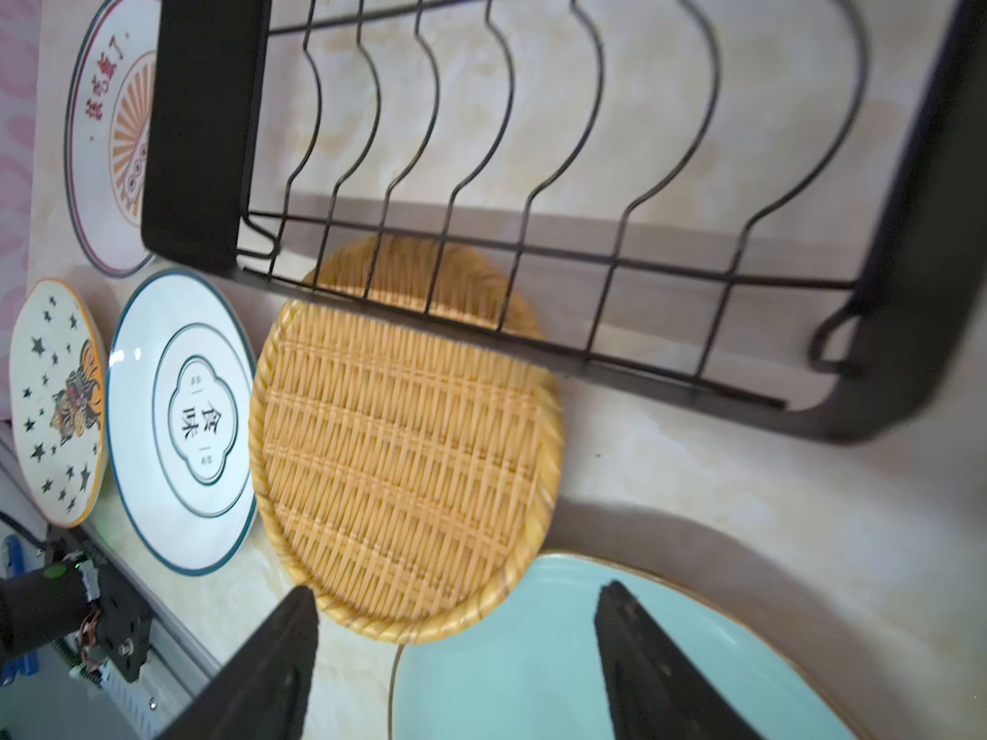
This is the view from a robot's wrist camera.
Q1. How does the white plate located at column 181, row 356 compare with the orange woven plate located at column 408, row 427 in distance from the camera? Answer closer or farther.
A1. farther

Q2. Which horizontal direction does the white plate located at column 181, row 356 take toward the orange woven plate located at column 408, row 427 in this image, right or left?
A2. right

